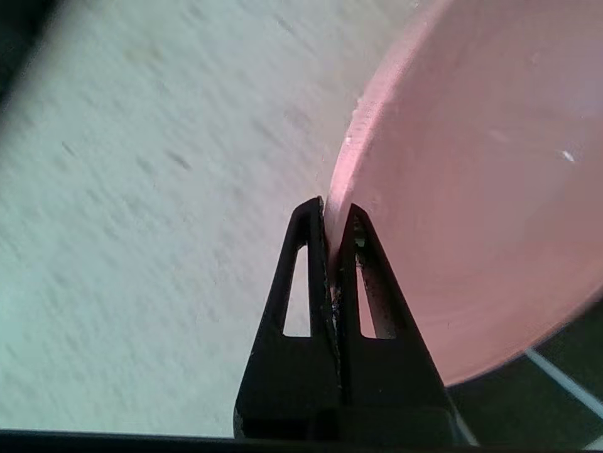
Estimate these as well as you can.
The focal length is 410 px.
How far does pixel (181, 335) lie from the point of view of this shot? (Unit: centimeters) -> 21.8cm
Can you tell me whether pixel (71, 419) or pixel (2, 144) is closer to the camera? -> pixel (2, 144)
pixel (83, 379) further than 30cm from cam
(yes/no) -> no
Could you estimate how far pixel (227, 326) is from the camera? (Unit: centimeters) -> 22.6cm
